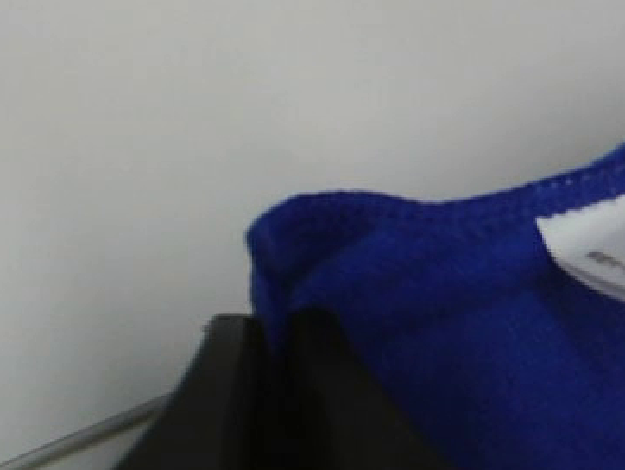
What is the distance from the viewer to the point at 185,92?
0.776ft

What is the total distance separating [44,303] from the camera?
0.20 meters

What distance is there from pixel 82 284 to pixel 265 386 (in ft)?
0.33

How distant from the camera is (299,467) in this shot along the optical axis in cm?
10.5

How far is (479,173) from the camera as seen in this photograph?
0.23m

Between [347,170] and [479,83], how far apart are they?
0.164ft

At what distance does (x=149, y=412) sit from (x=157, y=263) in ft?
0.12

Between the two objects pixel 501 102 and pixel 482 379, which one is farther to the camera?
pixel 501 102

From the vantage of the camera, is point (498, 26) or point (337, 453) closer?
point (337, 453)

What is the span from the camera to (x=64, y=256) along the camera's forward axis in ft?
0.68

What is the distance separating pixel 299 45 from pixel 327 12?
17 millimetres

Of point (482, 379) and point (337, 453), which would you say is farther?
point (482, 379)

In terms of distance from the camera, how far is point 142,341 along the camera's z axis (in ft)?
0.64

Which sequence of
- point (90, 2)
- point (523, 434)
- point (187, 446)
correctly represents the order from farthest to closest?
1. point (90, 2)
2. point (523, 434)
3. point (187, 446)

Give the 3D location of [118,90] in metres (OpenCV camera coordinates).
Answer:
(-0.055, -0.041, 0.236)

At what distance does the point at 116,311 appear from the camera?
0.20 meters

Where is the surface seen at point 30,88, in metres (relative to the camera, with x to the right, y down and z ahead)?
(-0.080, -0.041, 0.235)

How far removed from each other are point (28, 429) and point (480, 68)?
154mm

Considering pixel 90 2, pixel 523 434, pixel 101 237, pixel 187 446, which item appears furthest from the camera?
pixel 90 2

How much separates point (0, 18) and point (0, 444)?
0.433 ft

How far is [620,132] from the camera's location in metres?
0.24

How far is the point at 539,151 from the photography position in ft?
0.76

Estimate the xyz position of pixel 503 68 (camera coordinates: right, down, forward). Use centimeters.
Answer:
(5.5, -4.8, 24.6)
